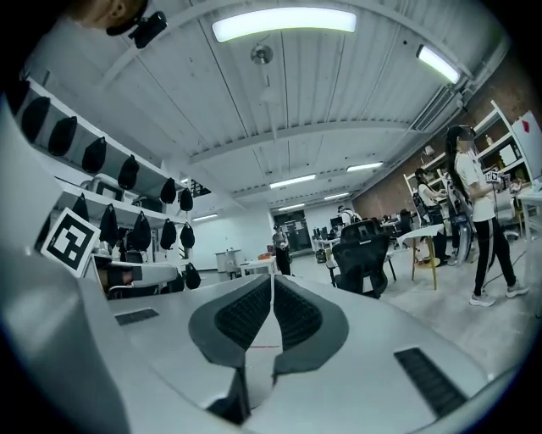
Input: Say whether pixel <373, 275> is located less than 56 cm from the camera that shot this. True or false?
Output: false
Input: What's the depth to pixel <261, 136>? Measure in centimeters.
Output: 203.5 cm
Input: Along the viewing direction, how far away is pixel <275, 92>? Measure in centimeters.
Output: 137.7 cm
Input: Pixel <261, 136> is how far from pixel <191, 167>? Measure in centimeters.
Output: 147.3 cm
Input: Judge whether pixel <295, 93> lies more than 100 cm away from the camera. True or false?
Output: true
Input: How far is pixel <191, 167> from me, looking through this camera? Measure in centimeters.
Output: 222.0 cm
